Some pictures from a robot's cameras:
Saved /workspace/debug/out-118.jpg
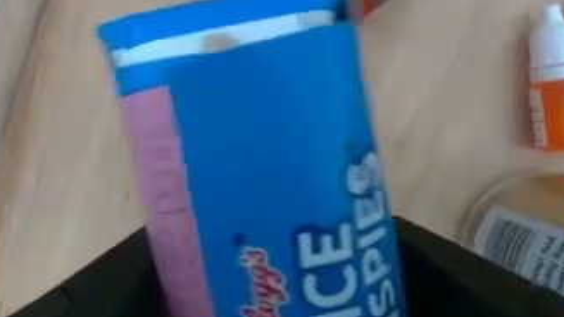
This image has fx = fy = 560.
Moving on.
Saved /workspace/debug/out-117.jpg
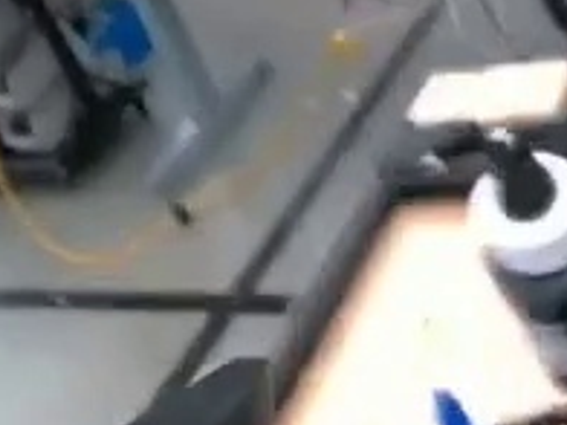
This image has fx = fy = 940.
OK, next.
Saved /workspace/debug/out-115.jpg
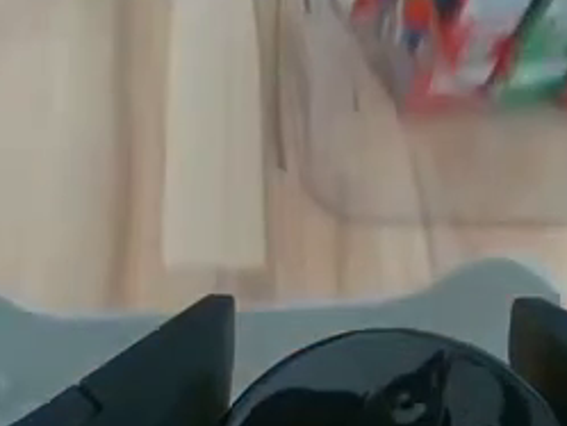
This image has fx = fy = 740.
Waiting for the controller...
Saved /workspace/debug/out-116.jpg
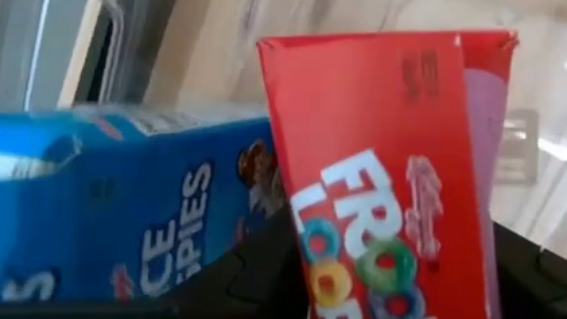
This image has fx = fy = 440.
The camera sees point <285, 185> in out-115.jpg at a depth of 32.8 cm.
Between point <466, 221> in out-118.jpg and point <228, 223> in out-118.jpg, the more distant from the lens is point <466, 221> in out-118.jpg.
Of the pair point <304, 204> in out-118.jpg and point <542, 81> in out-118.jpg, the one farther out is point <542, 81> in out-118.jpg.
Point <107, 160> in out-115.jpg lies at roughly 32.1 cm from the camera.
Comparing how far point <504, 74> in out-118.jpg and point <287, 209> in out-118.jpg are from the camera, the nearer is point <287, 209> in out-118.jpg.
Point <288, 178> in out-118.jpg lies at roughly 7.2 cm from the camera.
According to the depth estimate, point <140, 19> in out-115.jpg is 37.4 cm from the camera.
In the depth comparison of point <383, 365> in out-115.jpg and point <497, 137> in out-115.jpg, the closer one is point <383, 365> in out-115.jpg.
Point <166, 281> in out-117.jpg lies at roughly 238.8 cm from the camera.
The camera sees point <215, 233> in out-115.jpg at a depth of 30.8 cm.
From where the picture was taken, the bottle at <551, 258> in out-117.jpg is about 23.8 cm away.
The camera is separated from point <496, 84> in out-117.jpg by 76.2 cm.
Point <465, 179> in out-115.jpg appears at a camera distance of 34.5 cm.
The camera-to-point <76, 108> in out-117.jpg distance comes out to 308.0 cm.
